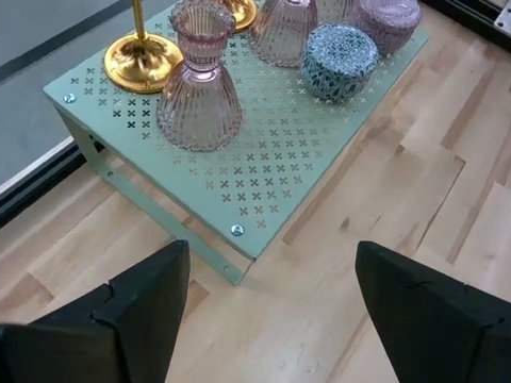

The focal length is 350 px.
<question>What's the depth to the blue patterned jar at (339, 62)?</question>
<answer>27.9 centimeters</answer>
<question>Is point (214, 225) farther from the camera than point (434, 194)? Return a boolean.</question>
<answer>False</answer>
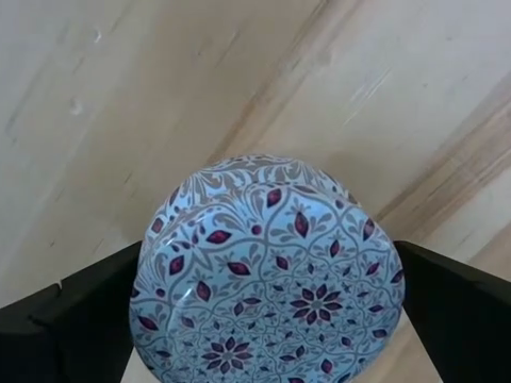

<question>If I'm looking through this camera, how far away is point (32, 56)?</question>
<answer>8.3 centimeters</answer>
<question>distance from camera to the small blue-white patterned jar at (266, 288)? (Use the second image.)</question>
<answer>7.1 centimeters</answer>
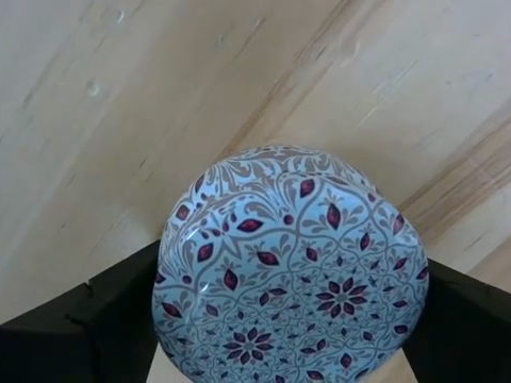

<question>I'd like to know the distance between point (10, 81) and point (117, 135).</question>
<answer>2.9 centimeters</answer>
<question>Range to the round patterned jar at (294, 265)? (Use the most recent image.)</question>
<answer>6.9 centimeters</answer>
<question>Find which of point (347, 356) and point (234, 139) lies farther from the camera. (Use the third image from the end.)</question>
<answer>Point (347, 356)</answer>
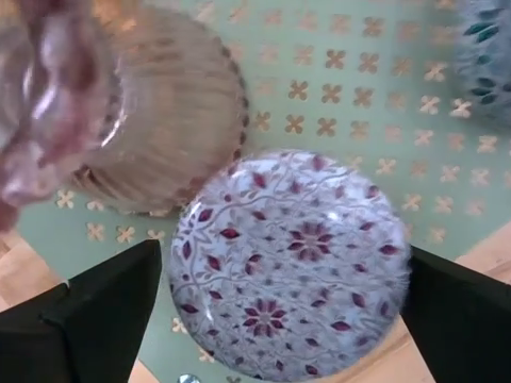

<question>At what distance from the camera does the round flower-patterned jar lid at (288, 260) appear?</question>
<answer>8.5 centimeters</answer>
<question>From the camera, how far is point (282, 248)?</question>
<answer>8.4 centimeters</answer>
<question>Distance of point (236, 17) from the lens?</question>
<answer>11.4 centimeters</answer>
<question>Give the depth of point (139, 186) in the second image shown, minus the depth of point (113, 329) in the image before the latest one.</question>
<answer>3.3 centimeters</answer>
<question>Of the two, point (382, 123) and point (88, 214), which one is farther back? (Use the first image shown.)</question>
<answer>Point (382, 123)</answer>
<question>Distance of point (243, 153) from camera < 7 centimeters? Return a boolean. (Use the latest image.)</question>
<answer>False</answer>
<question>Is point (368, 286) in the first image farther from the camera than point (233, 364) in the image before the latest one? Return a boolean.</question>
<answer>True</answer>
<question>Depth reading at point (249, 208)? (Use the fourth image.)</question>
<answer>8.4 centimeters</answer>
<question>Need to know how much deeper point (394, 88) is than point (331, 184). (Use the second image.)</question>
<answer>2.4 centimeters</answer>
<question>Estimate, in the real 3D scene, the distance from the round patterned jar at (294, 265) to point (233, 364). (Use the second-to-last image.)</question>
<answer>2.8 centimeters</answer>
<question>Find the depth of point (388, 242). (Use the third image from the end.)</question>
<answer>7.4 centimeters</answer>
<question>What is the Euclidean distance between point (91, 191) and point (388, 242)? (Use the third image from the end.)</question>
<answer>8.0 centimeters</answer>
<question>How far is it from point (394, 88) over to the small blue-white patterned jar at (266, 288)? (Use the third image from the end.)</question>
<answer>6.8 centimeters</answer>
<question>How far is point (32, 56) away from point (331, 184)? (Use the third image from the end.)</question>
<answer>7.8 centimeters</answer>
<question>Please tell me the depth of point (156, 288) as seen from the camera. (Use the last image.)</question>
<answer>10.2 centimeters</answer>
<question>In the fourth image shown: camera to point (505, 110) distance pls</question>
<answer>9.7 centimeters</answer>
